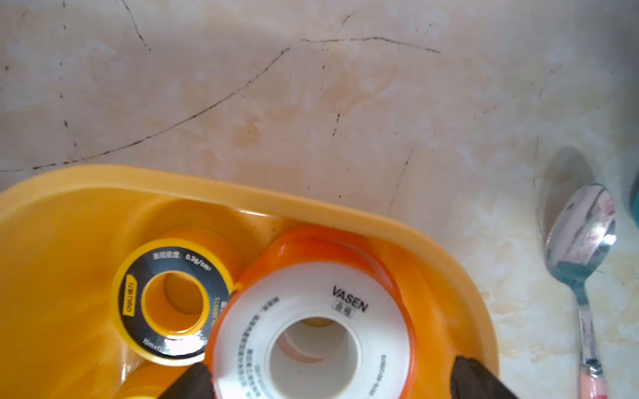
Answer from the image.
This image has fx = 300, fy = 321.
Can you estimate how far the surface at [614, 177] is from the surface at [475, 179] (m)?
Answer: 0.074 metres.
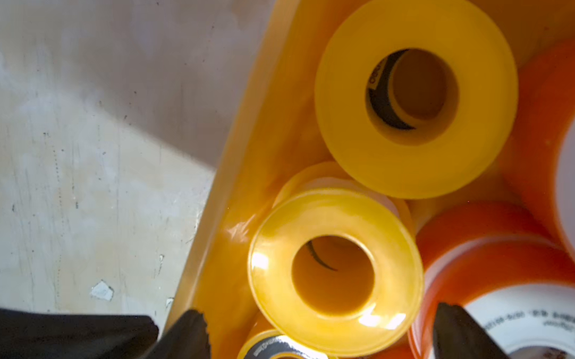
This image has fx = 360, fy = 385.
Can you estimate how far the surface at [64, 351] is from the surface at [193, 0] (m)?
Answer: 0.128 metres.
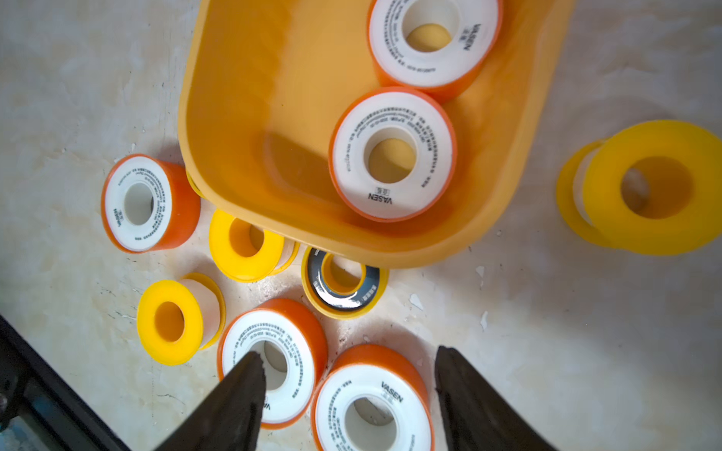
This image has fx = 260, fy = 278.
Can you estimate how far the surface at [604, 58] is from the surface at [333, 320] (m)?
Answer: 0.221 metres.
